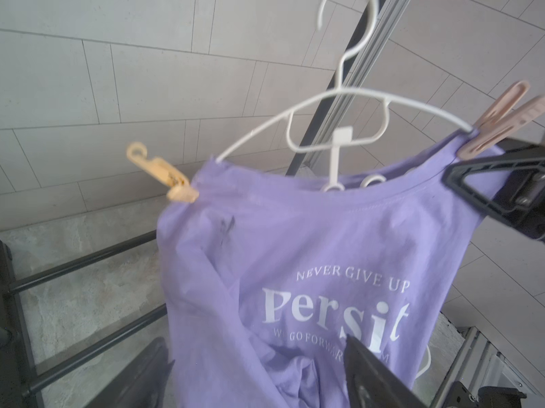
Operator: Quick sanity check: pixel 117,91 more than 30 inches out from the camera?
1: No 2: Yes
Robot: 1
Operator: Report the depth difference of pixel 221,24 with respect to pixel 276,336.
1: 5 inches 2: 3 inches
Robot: 1
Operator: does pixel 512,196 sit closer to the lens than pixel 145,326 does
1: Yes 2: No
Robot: 1
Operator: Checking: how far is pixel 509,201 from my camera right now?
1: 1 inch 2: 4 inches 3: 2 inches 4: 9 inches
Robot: 4
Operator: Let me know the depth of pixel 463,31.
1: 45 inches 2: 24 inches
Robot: 2
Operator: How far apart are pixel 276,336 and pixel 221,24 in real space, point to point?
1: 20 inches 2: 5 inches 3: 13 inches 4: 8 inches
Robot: 1
